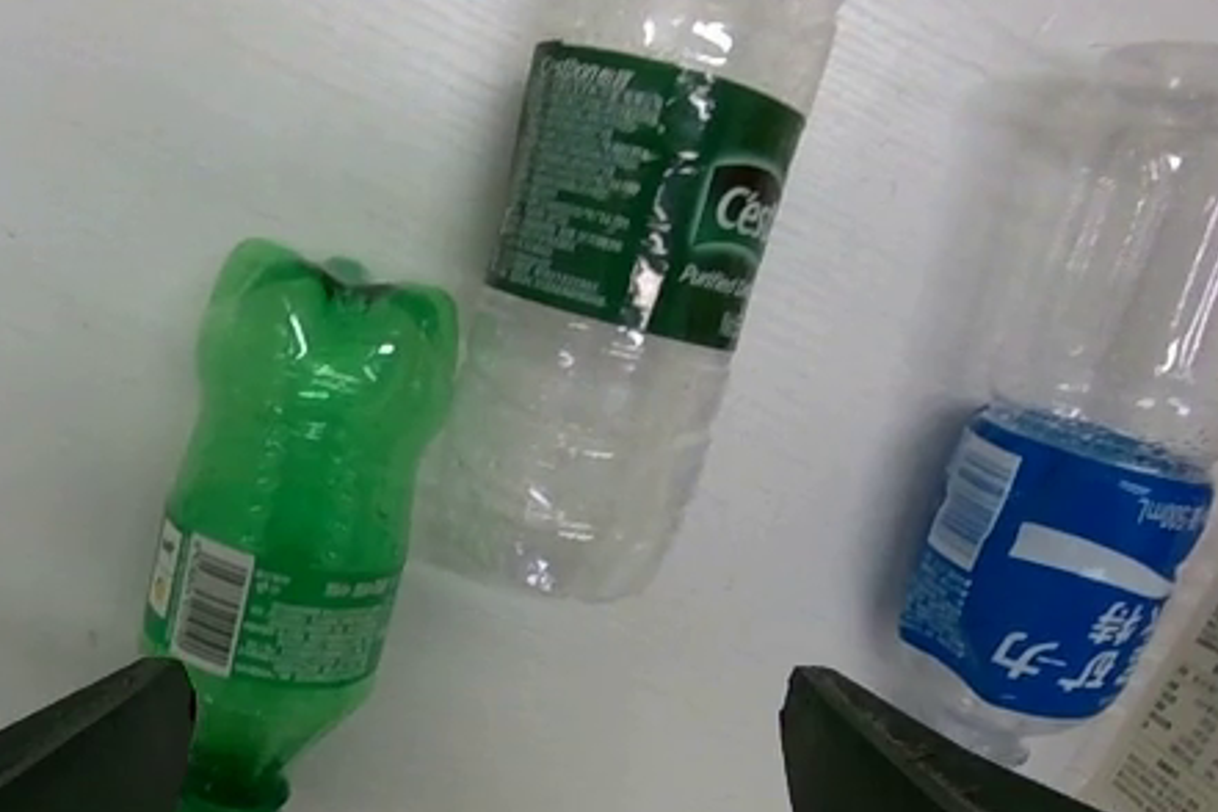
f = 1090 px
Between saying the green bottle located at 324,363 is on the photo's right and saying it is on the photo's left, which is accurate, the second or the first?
the second

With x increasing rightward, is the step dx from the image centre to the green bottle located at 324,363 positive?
no

